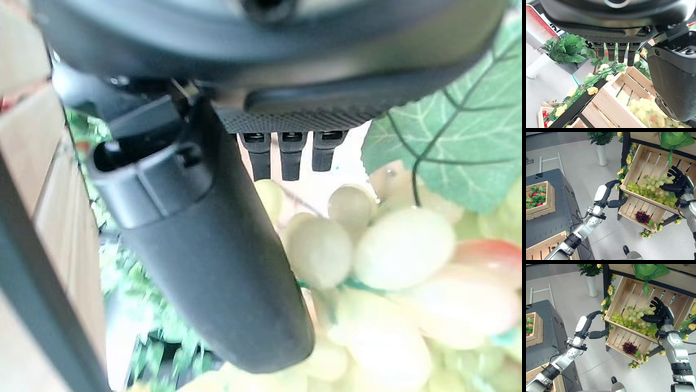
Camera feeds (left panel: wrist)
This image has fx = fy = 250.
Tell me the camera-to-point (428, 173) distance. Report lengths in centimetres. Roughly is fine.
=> about 9 cm
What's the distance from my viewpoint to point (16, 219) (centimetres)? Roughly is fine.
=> about 13 cm
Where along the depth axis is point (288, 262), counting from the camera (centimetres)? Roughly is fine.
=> about 9 cm
